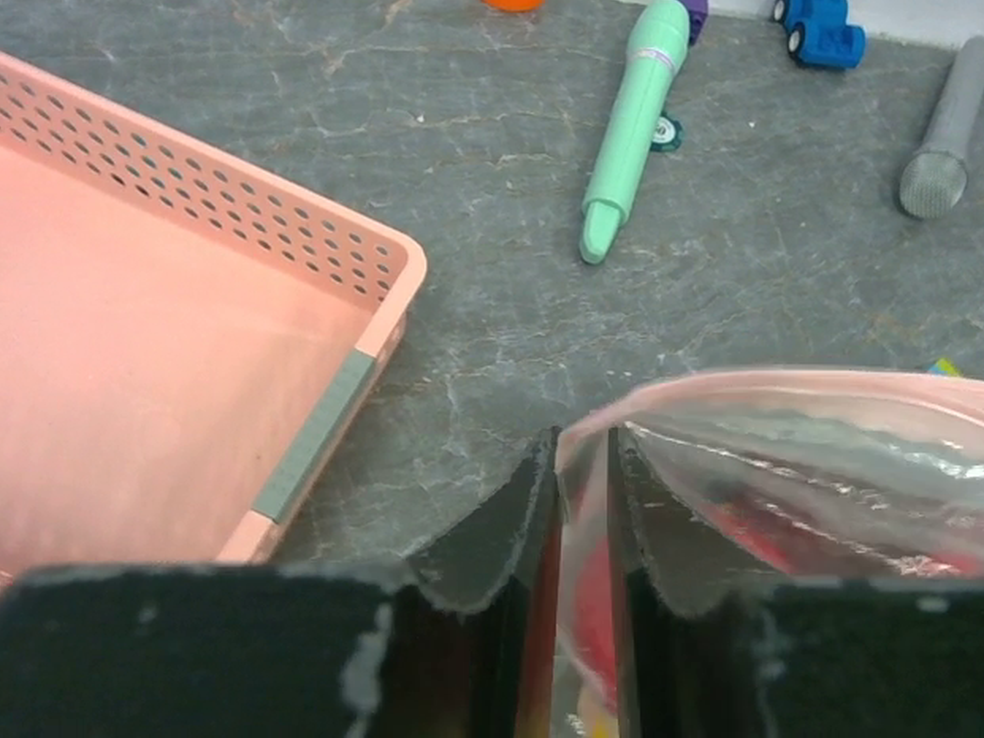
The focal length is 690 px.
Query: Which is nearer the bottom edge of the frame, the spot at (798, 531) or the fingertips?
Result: The spot at (798, 531)
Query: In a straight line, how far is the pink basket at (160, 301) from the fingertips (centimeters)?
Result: About 33.0 cm
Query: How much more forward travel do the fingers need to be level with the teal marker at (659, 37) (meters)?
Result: About 0.417 m
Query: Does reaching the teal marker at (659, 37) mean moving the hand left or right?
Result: Right
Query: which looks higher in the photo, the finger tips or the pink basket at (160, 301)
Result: The pink basket at (160, 301)
